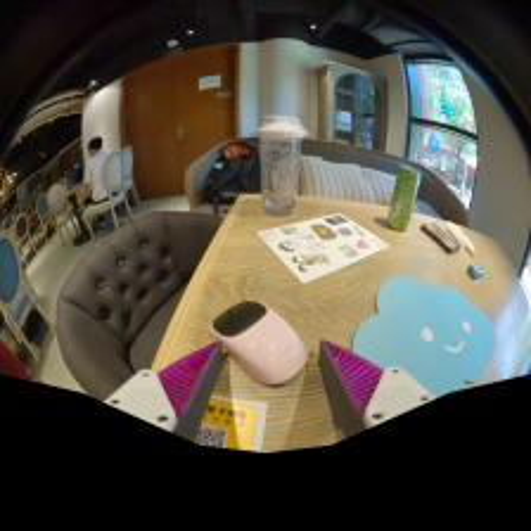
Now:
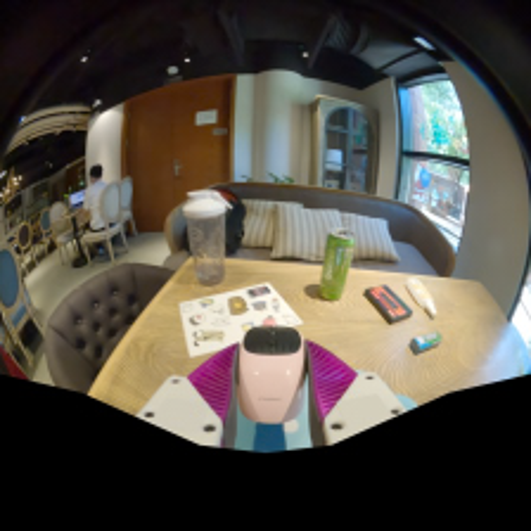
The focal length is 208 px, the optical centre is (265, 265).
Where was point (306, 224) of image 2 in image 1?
[332, 175]
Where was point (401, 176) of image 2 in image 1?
[411, 140]
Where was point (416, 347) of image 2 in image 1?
[472, 273]
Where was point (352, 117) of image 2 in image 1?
[360, 83]
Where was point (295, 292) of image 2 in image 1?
[368, 222]
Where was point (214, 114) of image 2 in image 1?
[218, 79]
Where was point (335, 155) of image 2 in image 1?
[345, 116]
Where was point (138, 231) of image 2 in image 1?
[140, 199]
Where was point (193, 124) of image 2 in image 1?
[196, 89]
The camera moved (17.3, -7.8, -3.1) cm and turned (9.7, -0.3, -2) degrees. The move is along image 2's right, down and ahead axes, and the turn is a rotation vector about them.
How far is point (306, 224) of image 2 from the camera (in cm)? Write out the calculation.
Match in image 1: (332, 175)
Lens distortion: too large to triangulate
Depth ≈ 120.7 cm
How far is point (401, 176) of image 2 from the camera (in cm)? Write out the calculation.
Match in image 1: (411, 140)
Lens distortion: too large to triangulate
Depth ≈ 180.9 cm
